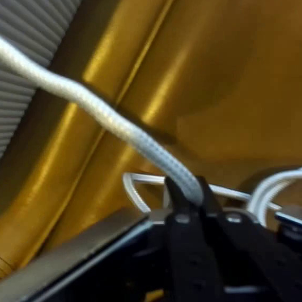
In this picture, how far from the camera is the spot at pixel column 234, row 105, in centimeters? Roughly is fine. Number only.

30

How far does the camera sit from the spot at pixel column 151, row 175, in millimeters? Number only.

301

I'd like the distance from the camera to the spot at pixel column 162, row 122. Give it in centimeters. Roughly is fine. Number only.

30

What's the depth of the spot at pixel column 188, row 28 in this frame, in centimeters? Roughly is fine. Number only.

30

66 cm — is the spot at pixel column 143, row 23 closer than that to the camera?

yep

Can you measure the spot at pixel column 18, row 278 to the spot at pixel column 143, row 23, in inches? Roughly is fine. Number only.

10

